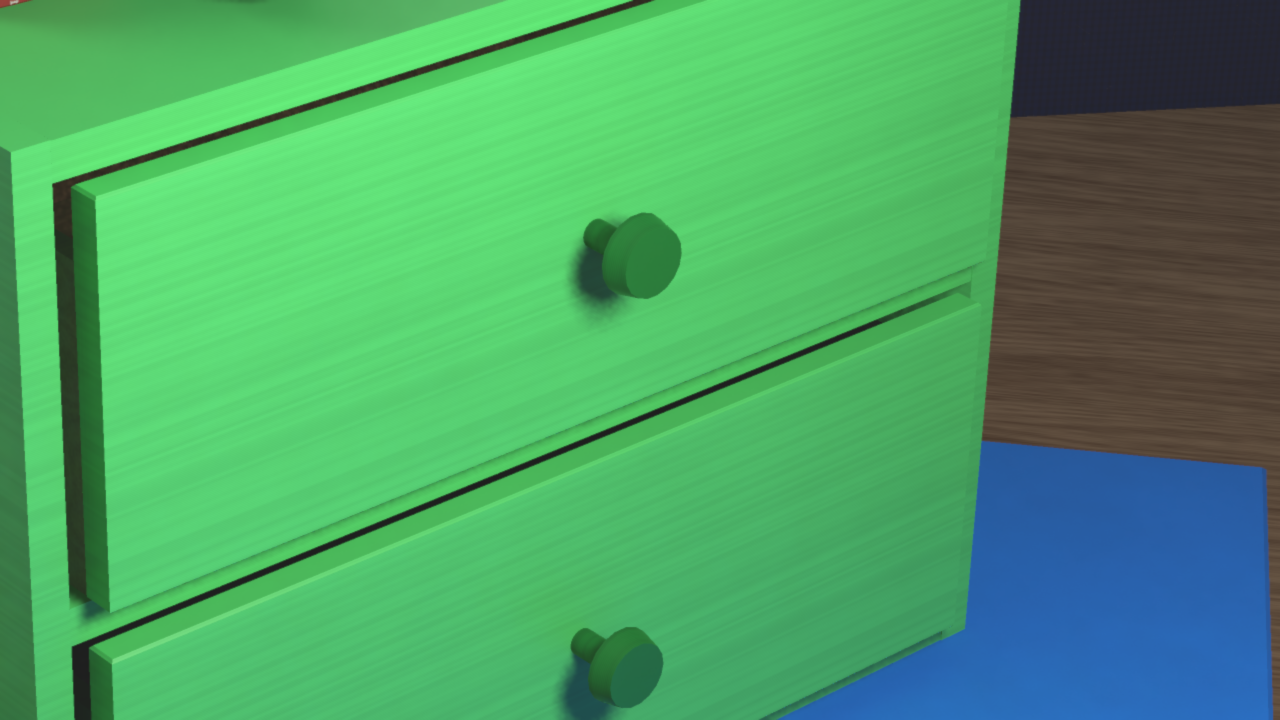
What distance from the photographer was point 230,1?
1154mm

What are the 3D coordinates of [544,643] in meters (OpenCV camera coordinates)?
(-0.032, 0.095, 1.270)

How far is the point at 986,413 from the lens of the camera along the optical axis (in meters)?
3.360

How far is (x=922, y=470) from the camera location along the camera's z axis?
1.380m

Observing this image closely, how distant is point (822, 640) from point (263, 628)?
27.3 cm

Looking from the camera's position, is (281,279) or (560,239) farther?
(560,239)

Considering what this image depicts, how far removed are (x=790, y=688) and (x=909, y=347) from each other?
133mm

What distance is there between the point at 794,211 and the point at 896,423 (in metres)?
0.118

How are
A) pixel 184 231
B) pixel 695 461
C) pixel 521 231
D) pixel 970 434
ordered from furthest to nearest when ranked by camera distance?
pixel 970 434
pixel 695 461
pixel 521 231
pixel 184 231

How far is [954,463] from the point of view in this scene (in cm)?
139.2

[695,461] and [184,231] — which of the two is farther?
[695,461]

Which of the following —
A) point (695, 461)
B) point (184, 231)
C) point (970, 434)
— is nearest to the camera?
point (184, 231)

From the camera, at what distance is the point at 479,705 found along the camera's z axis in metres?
1.259

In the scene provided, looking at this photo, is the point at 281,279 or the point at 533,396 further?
the point at 533,396

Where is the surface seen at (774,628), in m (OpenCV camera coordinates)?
(0.048, 0.096, 1.354)

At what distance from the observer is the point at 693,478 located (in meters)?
1.291

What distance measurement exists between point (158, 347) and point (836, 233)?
28.7cm

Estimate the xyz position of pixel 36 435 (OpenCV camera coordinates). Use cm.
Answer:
(-17.5, 2.2, 109.7)

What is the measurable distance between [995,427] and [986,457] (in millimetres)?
1767

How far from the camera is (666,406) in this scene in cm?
150.6

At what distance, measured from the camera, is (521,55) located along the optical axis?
116.3 centimetres

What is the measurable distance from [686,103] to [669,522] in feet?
0.513

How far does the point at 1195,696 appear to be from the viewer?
1.421m
